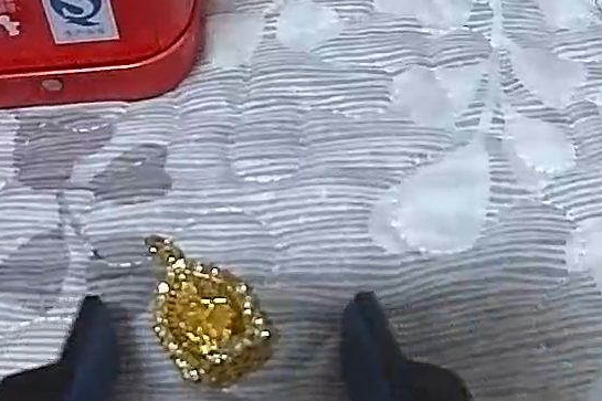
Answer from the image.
Up or down: where is the yellow pendant in the image relative to the pale grey leaf-patterned cloth at <481, 92>?
down

Which way along the image's horizontal axis does the pale grey leaf-patterned cloth at <481, 92> need to go to meet the yellow pendant? Reply with left or right.
left

Is the yellow pendant narrower than 40 mm or not? (yes/no)
Yes.

